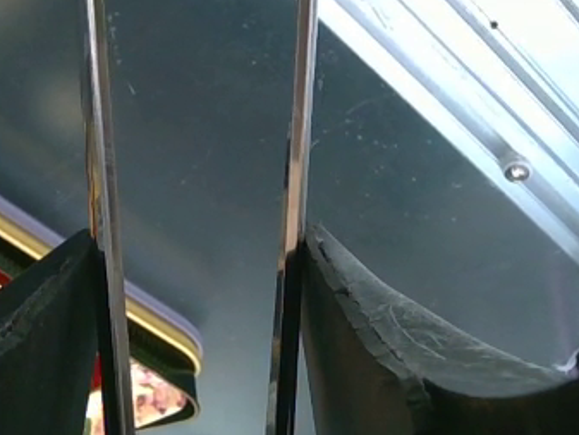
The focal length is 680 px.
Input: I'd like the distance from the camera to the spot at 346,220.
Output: 34.6 cm.
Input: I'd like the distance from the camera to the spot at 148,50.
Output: 28.2 cm.
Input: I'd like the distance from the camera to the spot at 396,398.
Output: 6.6 cm.
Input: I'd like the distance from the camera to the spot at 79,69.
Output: 28.9 cm.
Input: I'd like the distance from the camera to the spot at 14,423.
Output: 8.4 cm.
